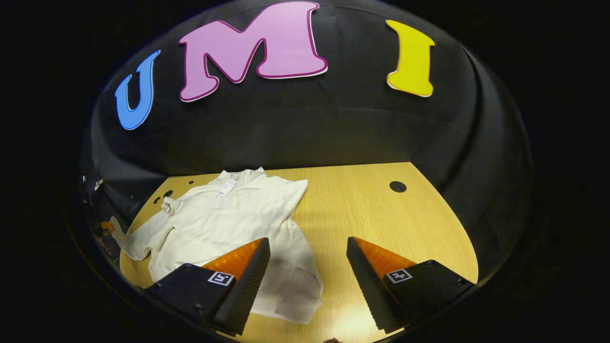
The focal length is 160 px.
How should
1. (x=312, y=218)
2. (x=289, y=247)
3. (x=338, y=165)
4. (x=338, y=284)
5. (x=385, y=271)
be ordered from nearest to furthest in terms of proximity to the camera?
(x=385, y=271)
(x=338, y=284)
(x=289, y=247)
(x=312, y=218)
(x=338, y=165)

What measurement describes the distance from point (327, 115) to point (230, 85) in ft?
0.826

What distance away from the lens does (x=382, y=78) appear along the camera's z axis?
27.1 centimetres

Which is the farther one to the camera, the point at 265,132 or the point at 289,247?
the point at 265,132

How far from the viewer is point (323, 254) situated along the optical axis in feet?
0.848

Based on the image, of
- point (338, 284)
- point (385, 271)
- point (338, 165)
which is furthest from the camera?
point (338, 165)

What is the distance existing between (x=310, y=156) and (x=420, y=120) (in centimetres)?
39.5

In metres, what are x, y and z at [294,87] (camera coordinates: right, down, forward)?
(-0.025, -0.222, 0.290)

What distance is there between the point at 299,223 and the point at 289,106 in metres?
0.312

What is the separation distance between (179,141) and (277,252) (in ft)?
1.582

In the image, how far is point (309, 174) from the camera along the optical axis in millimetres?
491

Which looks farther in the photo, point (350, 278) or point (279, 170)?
point (279, 170)

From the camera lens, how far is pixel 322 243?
11.01 inches

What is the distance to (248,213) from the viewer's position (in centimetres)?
35.0

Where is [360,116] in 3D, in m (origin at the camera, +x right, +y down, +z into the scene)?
(0.146, -0.179, 0.359)

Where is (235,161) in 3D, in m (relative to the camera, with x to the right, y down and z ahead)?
(-0.239, -0.055, 0.476)

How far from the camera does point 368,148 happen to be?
45.2 cm

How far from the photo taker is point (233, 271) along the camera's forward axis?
0.258 ft

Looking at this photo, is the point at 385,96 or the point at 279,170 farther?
the point at 279,170

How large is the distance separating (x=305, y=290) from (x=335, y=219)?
18.9 cm

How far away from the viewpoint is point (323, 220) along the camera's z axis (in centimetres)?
33.2

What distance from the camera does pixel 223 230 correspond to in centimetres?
30.1

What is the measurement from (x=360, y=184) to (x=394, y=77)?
35.7 centimetres
